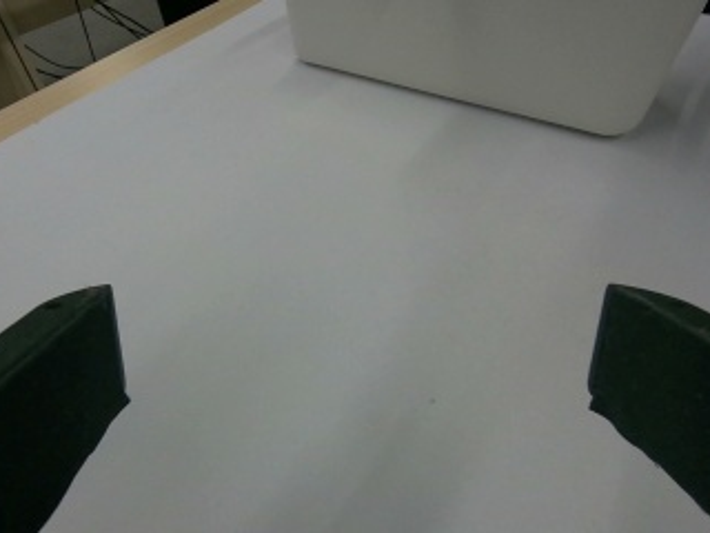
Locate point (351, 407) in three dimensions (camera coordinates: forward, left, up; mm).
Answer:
(196, 2, -57)

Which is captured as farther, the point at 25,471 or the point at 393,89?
the point at 393,89

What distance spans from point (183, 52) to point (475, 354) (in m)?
0.390

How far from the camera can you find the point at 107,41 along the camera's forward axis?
1570 millimetres

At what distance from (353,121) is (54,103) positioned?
28.1 cm

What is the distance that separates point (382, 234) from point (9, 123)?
1.154 ft

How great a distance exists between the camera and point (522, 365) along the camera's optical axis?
0.211m

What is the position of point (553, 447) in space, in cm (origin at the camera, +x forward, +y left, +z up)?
(18.7, -7.4, -6.8)

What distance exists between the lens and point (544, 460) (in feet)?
0.601

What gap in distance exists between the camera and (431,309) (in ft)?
0.759

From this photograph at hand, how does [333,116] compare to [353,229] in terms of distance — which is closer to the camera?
[353,229]

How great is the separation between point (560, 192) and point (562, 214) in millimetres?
20

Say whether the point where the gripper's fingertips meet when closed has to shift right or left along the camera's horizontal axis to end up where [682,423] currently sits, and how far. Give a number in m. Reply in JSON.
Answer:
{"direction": "right", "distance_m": 0.050}

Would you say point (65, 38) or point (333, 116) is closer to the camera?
point (333, 116)

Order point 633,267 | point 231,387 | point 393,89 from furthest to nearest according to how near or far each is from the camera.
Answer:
point 393,89, point 633,267, point 231,387

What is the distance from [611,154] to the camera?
12.43 inches

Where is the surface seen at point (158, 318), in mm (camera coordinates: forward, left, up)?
(227, 95, -25)

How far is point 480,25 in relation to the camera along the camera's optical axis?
0.305m

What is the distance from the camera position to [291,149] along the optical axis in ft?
1.064

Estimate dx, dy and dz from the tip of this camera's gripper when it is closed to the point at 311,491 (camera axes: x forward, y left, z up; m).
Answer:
(0.060, 0.016, -0.074)

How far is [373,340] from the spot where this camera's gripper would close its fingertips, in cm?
10.9

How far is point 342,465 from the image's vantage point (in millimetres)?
181

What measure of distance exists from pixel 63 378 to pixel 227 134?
297 millimetres

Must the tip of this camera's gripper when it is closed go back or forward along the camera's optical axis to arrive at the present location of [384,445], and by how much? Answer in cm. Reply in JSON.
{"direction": "forward", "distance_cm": 7.2}

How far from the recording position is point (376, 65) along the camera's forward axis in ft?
1.194

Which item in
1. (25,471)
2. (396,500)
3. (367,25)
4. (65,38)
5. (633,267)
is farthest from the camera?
(65,38)

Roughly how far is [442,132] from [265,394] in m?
0.222
